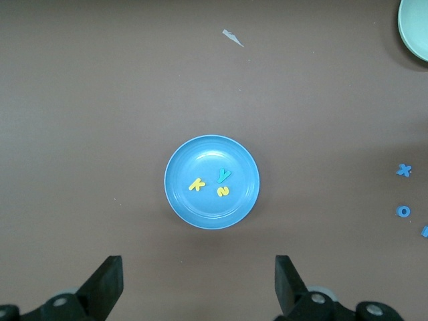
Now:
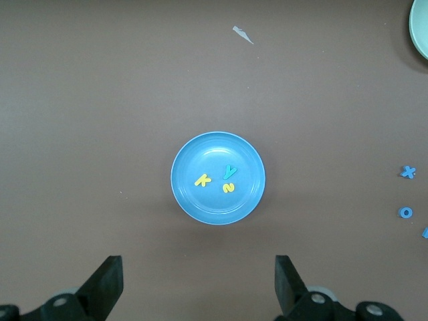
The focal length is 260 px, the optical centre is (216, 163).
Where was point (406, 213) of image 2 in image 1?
[403, 212]
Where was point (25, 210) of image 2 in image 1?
[19, 220]
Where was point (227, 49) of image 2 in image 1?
[218, 52]
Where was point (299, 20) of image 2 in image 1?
[288, 21]
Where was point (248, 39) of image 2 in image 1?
[238, 42]
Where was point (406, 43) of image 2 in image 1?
[396, 41]
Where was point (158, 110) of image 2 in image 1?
[150, 115]
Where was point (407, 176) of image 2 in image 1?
[403, 175]
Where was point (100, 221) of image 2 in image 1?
[95, 228]
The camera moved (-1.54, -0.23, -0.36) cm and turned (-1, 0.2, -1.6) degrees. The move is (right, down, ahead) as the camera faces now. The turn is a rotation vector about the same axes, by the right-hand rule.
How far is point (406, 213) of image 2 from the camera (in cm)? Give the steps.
Match in image 1: (403, 212)
Lens distortion: small
Without the rotation = (403, 212) rotated by (1, -0.2, 1.6) degrees = (400, 212)
Parallax in x = 400 - 406 = -6 px, too small to triangulate
Estimated depth: about 56.2 cm
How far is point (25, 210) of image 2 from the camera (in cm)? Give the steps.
Match in image 1: (19, 220)
Lens distortion: small
Without the rotation = (19, 220) rotated by (1, -0.2, 1.6) degrees = (17, 210)
Parallax in x = 17 - 25 = -8 px, too small to triangulate
Estimated depth: about 58.3 cm
